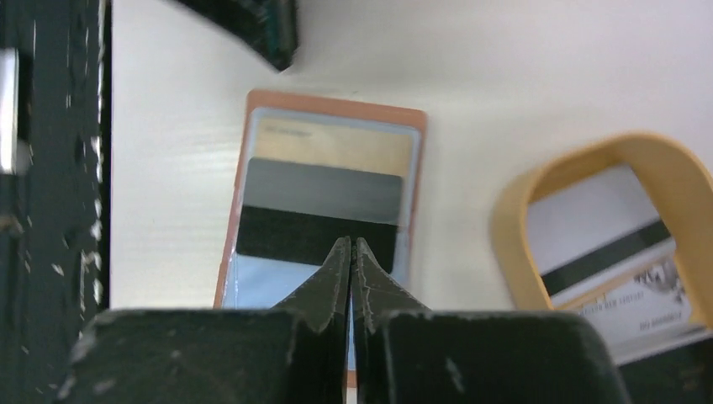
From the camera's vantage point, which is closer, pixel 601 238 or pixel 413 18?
pixel 601 238

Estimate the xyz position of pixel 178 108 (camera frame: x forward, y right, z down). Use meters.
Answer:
(0.214, -0.104, -0.056)

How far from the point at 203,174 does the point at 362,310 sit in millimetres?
165

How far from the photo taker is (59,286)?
199 mm

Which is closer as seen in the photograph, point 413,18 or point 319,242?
point 319,242

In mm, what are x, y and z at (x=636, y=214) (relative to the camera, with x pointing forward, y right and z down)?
(204, 159, 6)

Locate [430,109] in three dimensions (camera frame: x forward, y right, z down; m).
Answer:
(0.219, 0.045, -0.056)

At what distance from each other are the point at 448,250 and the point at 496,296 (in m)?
0.038

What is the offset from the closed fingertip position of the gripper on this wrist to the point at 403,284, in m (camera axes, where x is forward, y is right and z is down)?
(0.057, 0.029, 0.029)

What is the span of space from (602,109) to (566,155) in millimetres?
79

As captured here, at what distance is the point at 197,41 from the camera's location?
8.61 inches

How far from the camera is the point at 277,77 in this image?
0.714ft

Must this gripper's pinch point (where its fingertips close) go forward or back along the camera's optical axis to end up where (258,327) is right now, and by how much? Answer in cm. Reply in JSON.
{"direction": "back", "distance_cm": 11.6}

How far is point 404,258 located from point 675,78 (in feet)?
0.674

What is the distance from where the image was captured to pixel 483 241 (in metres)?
0.211

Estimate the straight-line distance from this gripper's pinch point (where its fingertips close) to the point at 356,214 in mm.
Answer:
55

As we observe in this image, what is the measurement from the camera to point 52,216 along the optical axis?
203mm

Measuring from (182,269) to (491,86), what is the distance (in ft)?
0.694

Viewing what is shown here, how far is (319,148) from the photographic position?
0.699 ft

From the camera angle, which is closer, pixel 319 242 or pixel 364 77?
pixel 319 242

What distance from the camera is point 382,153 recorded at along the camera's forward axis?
21.5 centimetres

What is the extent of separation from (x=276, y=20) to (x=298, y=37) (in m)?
0.046

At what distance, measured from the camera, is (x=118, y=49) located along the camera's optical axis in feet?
0.711

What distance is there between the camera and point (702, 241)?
0.194 metres

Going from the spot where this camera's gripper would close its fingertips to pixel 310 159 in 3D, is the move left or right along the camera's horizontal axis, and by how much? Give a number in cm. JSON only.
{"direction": "left", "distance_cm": 2.4}
